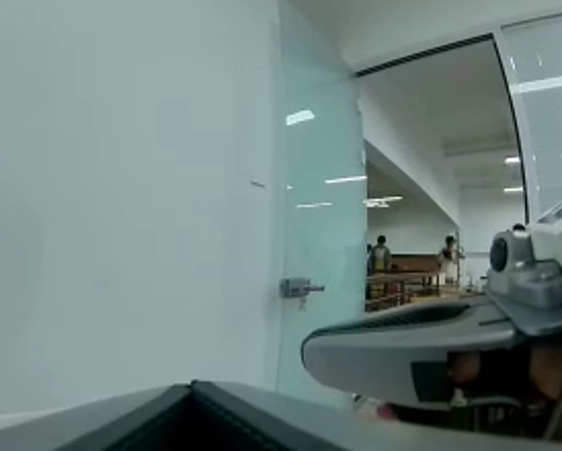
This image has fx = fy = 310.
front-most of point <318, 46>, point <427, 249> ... point <318, 46>
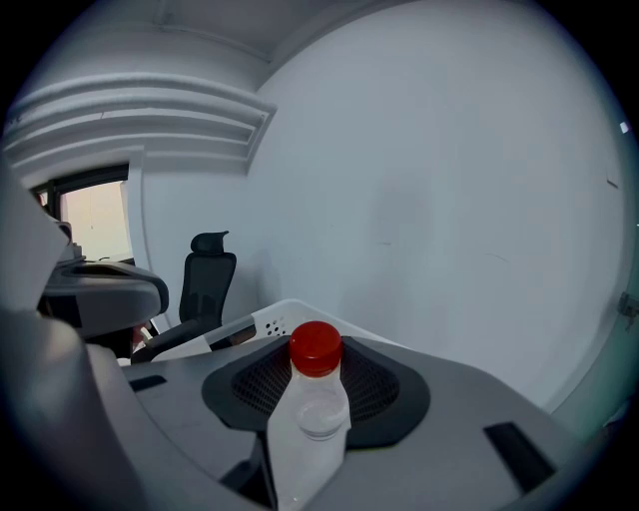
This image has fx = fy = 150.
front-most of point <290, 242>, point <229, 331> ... point <229, 331>
